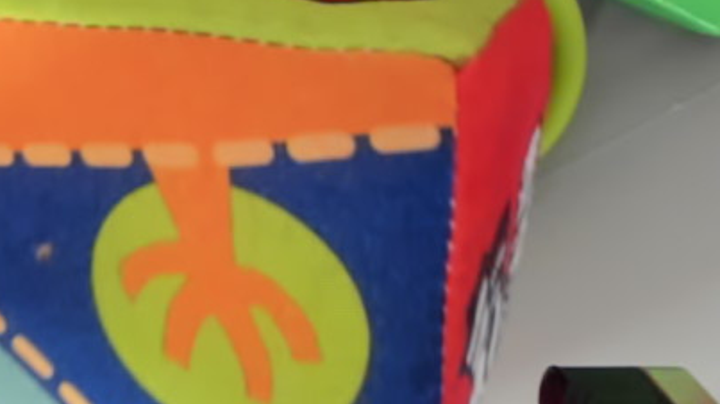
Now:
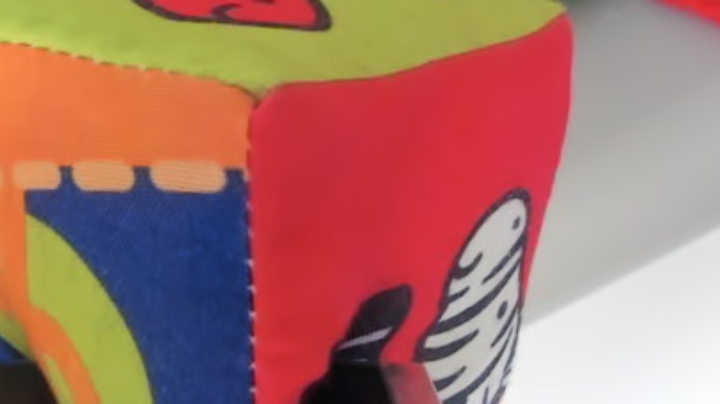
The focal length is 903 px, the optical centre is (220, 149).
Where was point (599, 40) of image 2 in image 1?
out of view
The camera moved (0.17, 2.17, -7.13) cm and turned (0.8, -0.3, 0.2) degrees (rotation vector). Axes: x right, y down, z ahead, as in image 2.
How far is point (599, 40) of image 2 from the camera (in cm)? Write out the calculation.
In image 1: out of view, so can't triangulate
Depth by eye ≈ 25.5 cm
